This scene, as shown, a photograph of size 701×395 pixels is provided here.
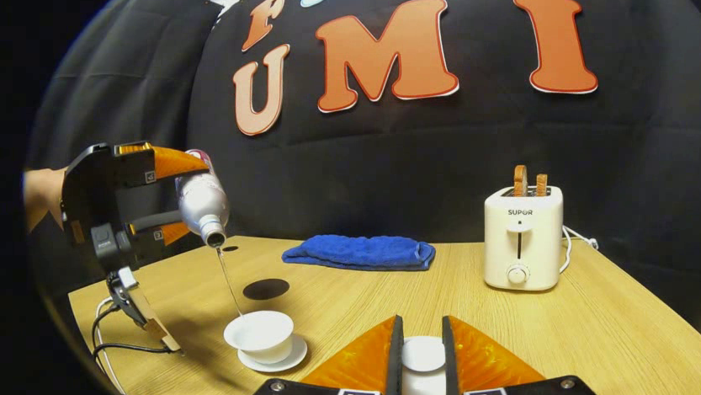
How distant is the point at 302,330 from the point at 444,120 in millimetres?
530

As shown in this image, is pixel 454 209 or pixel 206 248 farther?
pixel 206 248

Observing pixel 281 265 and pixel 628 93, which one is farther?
pixel 281 265

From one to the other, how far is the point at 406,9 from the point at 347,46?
192 millimetres

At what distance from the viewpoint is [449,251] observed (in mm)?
583

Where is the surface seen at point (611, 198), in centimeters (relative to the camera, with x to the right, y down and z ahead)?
(54.2, -0.1, 36.9)

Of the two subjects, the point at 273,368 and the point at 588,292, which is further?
the point at 588,292

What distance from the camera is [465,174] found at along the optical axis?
551mm

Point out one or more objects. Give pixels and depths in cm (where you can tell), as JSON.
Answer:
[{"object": "dark round coaster", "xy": [267, 289], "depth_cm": 49.6}, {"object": "small white lid", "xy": [422, 354]}, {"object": "wooden worktop", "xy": [602, 346], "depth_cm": 14.7}, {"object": "blue folded cloth", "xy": [360, 253], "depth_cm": 59.2}, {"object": "white teacup", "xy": [260, 331], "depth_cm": 26.3}]

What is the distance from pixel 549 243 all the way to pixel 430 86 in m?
0.442

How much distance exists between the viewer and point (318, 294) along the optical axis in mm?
461

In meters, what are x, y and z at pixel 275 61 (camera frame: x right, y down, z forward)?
(-0.281, -0.504, 0.772)

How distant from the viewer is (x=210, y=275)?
0.586 m

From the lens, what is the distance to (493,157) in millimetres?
505

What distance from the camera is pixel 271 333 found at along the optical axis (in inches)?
10.17

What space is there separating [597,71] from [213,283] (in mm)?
981

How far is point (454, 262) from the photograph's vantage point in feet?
1.701

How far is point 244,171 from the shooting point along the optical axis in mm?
915
